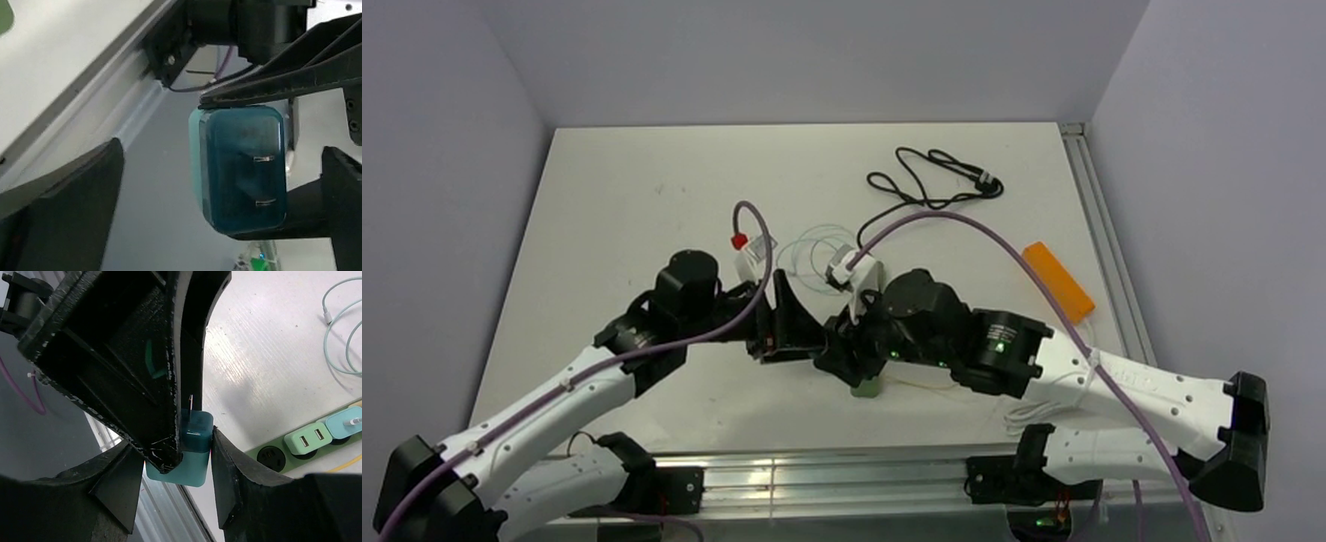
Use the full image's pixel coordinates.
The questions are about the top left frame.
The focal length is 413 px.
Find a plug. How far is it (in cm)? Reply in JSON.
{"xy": [237, 165], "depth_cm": 13.2}
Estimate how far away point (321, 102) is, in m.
1.044
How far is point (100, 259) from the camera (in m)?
0.128
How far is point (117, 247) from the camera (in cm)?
43.5
